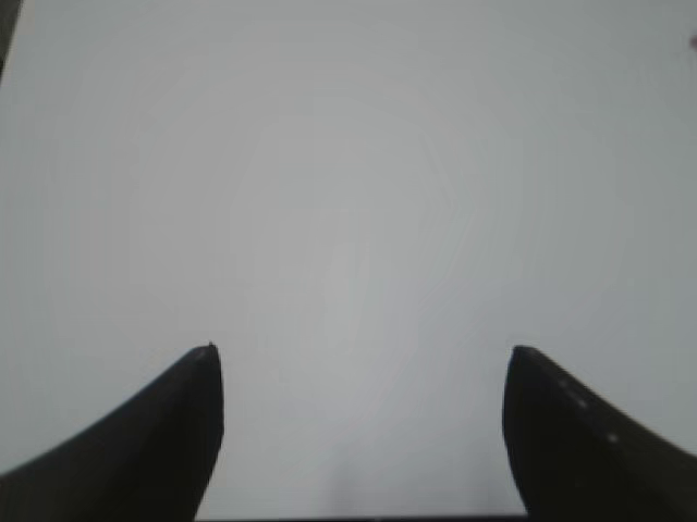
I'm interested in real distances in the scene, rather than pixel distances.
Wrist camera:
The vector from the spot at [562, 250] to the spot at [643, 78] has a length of 6.2 in.
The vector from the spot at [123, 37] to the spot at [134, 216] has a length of 6.5 in.
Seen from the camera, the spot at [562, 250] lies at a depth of 12.3 in.
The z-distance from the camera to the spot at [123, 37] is 16.0 in.
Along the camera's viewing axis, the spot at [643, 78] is 14.8 in out.
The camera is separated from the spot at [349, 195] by 13.2 in.
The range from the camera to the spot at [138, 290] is 12.1 in.
